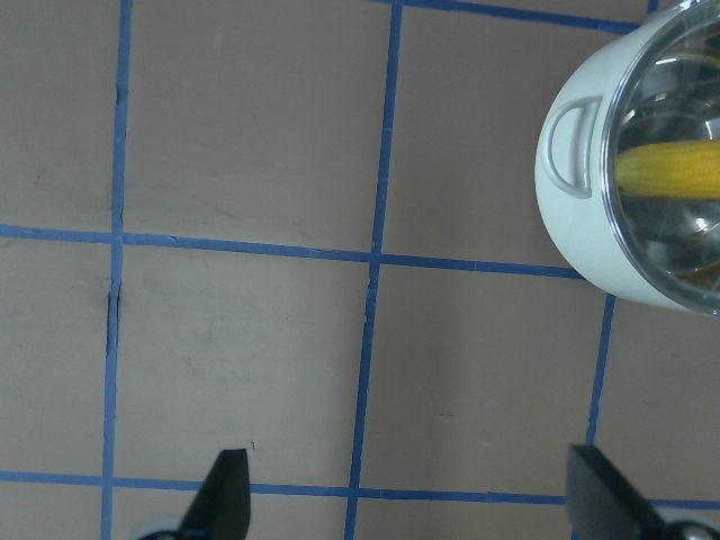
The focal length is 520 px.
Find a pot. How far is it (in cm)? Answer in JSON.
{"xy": [579, 242], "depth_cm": 43.1}
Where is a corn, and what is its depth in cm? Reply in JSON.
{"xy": [671, 169], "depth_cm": 42.3}
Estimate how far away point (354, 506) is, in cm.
52.7
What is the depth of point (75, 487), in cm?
50.3
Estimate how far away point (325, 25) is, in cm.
47.2
